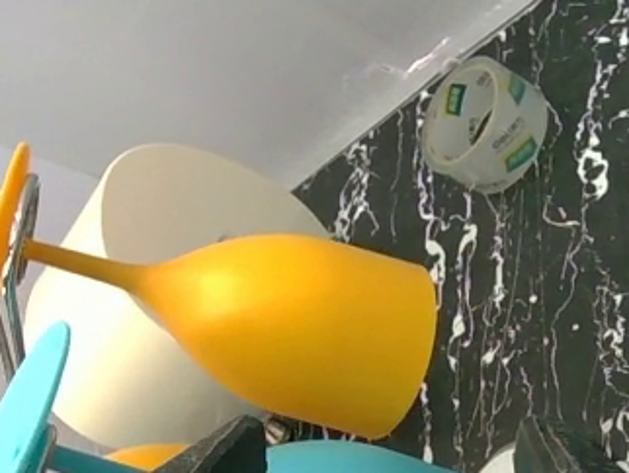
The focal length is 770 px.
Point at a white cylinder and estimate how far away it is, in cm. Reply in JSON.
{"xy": [167, 200], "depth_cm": 62.5}
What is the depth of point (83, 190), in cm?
90.8
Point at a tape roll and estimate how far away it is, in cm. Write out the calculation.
Pixel: (504, 122)
Edge pixels: (457, 181), (511, 72)
Apparent size = sqrt((511 - 457)^2 + (181 - 72)^2) = 122 px
True size: about 8.8 cm
Distance = focal length * true size / apparent size = 770 * 8.8 / 122 = 55.5 cm
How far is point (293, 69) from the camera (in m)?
0.753
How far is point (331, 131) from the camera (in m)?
0.829
